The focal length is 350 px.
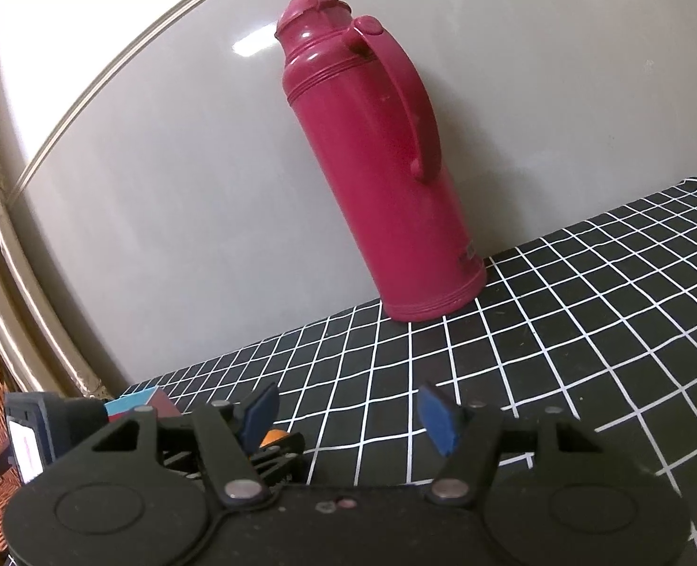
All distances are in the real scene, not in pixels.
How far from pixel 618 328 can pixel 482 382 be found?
12.1 cm

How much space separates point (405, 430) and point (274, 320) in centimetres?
34.7

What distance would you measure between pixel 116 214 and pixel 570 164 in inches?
28.43

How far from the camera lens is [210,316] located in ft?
1.834

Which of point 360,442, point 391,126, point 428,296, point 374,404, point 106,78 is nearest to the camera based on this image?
point 360,442

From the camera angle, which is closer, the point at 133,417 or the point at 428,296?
the point at 133,417

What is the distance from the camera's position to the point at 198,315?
562 millimetres

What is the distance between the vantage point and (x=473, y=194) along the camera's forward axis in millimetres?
425

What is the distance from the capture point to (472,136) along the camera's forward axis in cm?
39.8

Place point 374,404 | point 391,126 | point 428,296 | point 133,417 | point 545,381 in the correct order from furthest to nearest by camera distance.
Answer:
point 428,296 > point 391,126 > point 374,404 > point 545,381 > point 133,417

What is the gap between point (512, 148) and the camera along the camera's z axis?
0.394m

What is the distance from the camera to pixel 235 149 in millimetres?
451

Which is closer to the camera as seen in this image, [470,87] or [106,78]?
[470,87]

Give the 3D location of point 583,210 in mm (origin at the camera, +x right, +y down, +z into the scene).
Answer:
(326, -106, 401)

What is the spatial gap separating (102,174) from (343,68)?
478 mm

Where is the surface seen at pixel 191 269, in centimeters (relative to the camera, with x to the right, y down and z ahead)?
(-25.5, -2.5, 53.2)

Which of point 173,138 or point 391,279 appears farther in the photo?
point 173,138

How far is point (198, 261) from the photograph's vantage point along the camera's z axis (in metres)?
0.524

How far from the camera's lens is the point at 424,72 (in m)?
0.378

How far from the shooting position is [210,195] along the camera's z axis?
48.2 cm

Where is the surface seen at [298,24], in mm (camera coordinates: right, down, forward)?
(-50, -265, 283)

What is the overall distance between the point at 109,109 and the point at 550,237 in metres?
0.714

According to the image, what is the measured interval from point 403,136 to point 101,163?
0.525m
